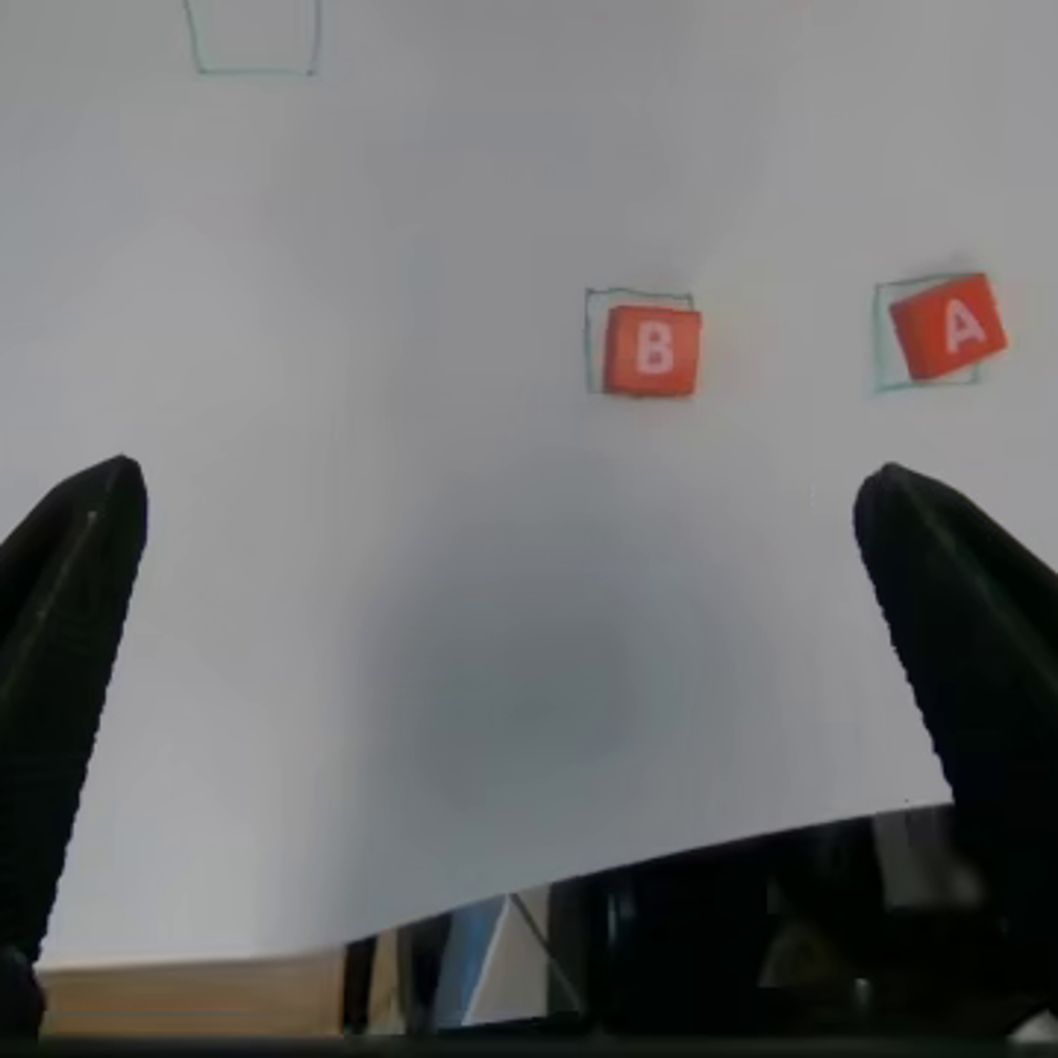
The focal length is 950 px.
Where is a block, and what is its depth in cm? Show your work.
Pixel: (950, 333)
Endpoints: (900, 343), (995, 312)
Apparent span = sqrt((995 - 900)^2 + (343 - 312)^2) = 100 px
Real span ≈ 3.4 cm
Depth = focal length * real span / apparent span = 950 * 3.4 / 100 = 32.3 cm
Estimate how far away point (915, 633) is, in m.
0.108
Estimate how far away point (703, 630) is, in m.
0.359
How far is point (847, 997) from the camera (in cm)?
39.4
